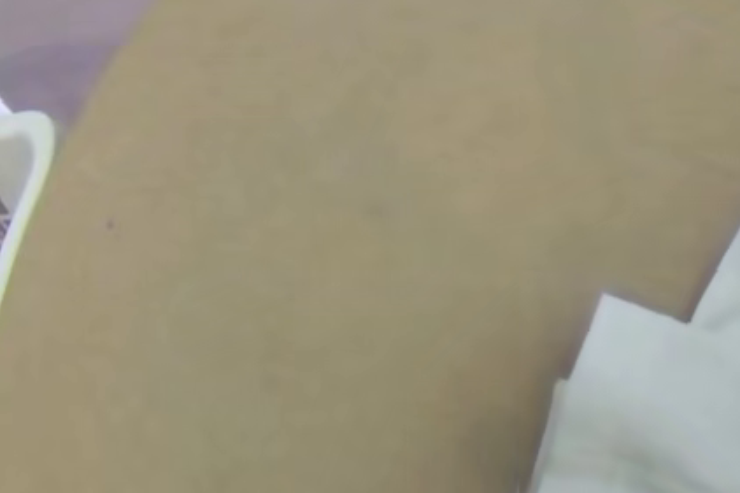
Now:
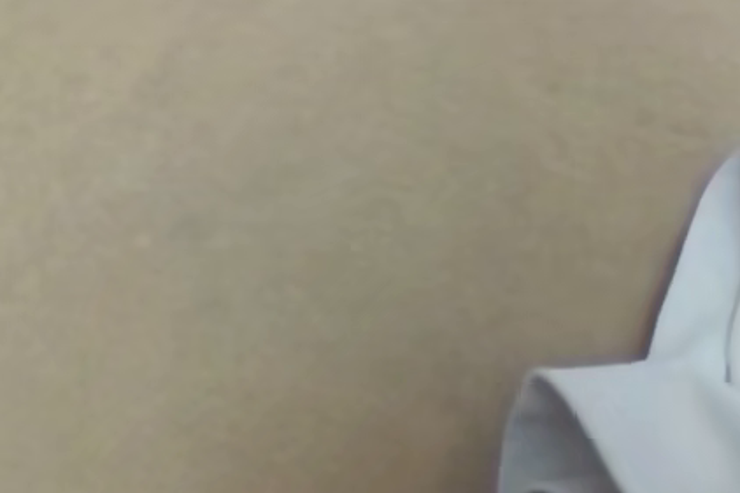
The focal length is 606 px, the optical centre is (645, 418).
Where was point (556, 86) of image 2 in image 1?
[641, 135]
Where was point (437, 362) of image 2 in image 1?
[537, 316]
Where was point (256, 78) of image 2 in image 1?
[421, 109]
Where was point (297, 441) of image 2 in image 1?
[431, 355]
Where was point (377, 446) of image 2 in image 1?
[487, 366]
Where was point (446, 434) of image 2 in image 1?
[536, 365]
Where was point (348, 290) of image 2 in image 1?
[480, 261]
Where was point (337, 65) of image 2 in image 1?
[481, 107]
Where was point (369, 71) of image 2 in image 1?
[504, 113]
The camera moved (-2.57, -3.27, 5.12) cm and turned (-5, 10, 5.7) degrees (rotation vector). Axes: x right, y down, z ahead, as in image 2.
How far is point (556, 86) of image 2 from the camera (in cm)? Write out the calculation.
Same point in image 1: (641, 135)
Lens distortion: too large to triangulate
Estimated depth ≈ 15.9 cm
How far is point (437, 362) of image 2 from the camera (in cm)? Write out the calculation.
Same point in image 1: (537, 316)
Lens distortion: too large to triangulate
Estimated depth ≈ 13.5 cm
